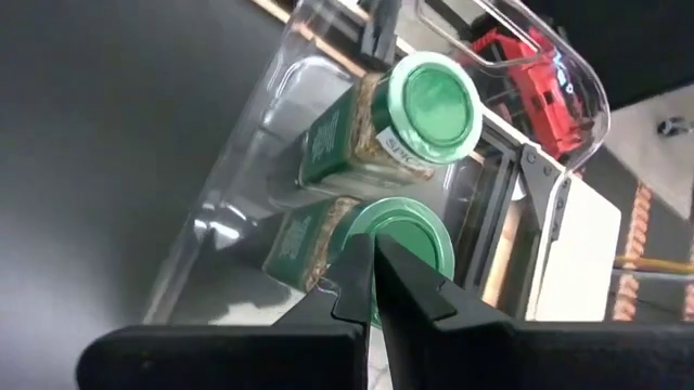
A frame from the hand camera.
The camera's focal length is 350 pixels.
Under 100 millimeters from the camera, the spot at <518, 243>? Yes or no? No
Which of the spot at <586, 46> or the spot at <255, 285> is the shorter distance from the camera? Answer in a sentence. Out of the spot at <586, 46> and the spot at <255, 285>, closest to the camera is the spot at <255, 285>.
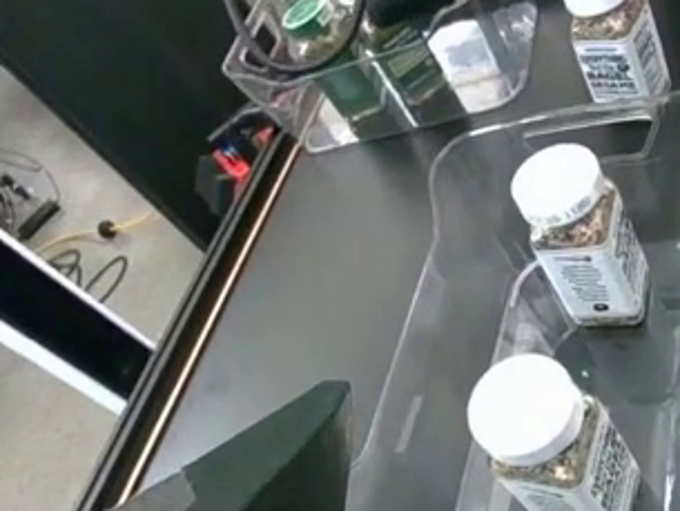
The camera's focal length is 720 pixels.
Under 4300 millimeters from the camera, the spot at <25, 458>? Yes or no? Yes
Which of the spot at <429, 152> or the spot at <239, 121> is the shorter distance from the camera? Answer in a sentence. Out of the spot at <429, 152> and the spot at <239, 121>, closest to the camera is the spot at <429, 152>.
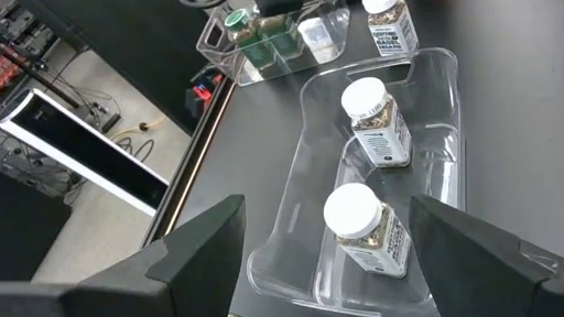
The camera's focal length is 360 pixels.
Under 400 millimeters from the camera, the spot at <260, 183>? Yes or no? No
Which of the spot at <404, 290> or the spot at <267, 39> is the shorter distance from the camera? Answer in a sentence. Out of the spot at <404, 290> and the spot at <267, 39>, closest to the camera is the spot at <404, 290>.
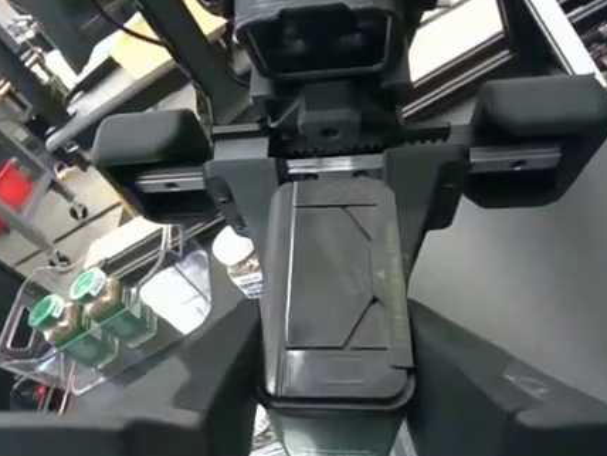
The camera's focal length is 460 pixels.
Under 40 millimeters from the camera, the spot at <268, 358>? Yes or no? No
Which of the spot at <582, 348> or the spot at <416, 100> is the shorter distance from the camera? Answer in a sentence. Out of the spot at <582, 348> and the spot at <416, 100>, closest to the camera is the spot at <582, 348>.
